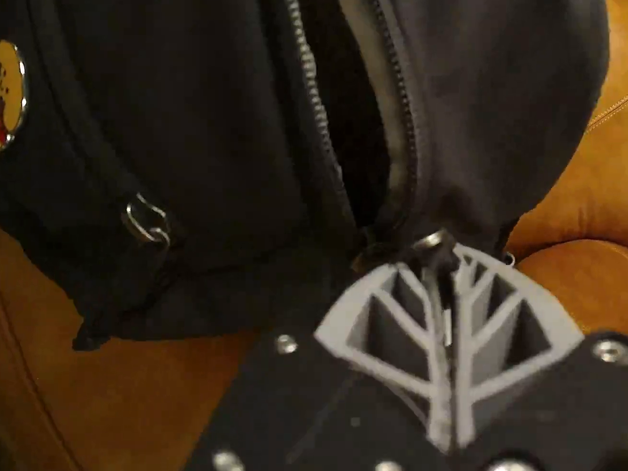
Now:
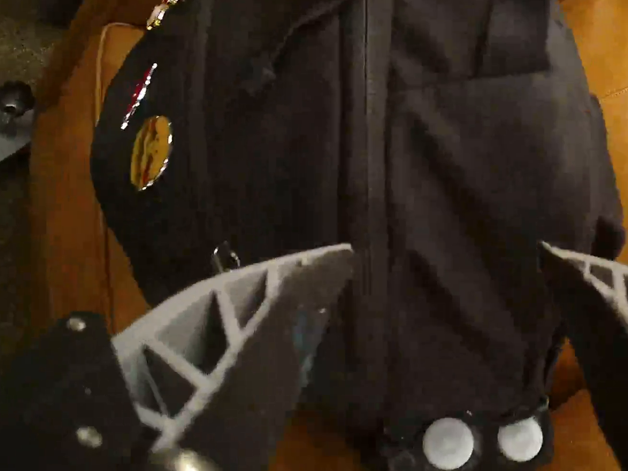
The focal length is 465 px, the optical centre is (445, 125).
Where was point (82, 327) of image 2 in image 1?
on the gripper
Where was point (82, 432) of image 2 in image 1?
on the gripper
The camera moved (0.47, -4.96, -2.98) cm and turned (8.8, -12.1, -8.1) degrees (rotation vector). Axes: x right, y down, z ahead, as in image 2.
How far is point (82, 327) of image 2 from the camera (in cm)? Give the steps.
In image 1: it moves with the camera, so can't triangulate
Depth by eye ~ 6.3 cm
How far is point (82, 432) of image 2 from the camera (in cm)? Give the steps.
In image 1: it moves with the camera, so can't triangulate
Depth by eye ~ 4.6 cm
